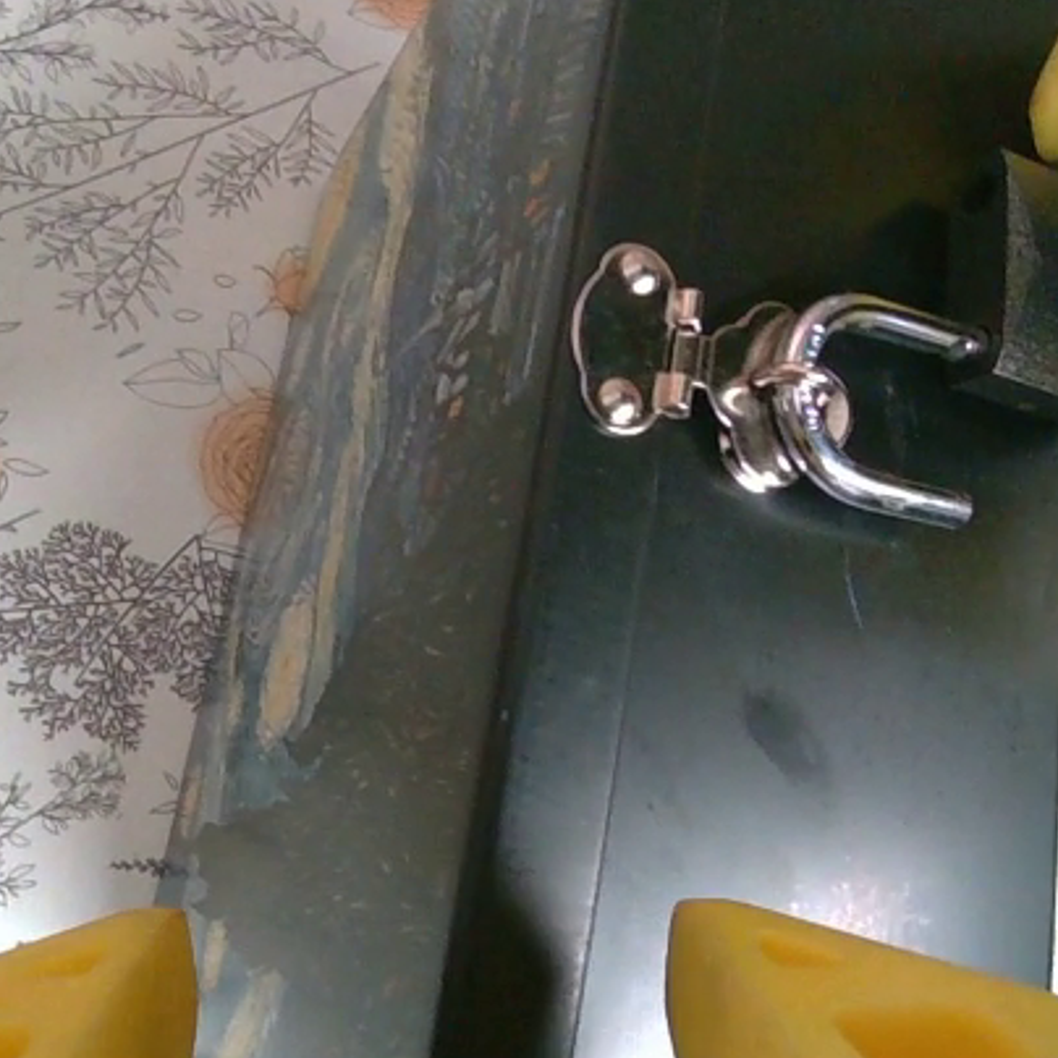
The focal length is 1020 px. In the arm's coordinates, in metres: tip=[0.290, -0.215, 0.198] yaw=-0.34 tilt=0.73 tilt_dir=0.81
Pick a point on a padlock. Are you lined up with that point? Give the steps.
Padlock: pixel (1054, 265)
Going straight down, the gripper lands at: (390, 930)
Error right in the picture ≈ 0.082 m
Error up in the picture ≈ 0.078 m
Picture right, in the arm's axes = (cos(yaw), sin(yaw)) = (cos(-0.34), sin(-0.34)) = (0.943, -0.333)
Picture up, in the arm's axes = (-sin(yaw), cos(yaw)) = (0.333, 0.943)
Move = error right * picture right + error up * picture up = 0.082 * (0.943, -0.333) + 0.078 * (0.333, 0.943) = (0.103, 0.046) m
Target = tip + move = (0.290, -0.215) + (0.103, 0.046) = (0.393, -0.169) m
Distance to move = sqrt(0.103^2 + 0.046^2) = 0.113 m
Lined up (within 0.02 m)? 0.113 >= 0.02, so no
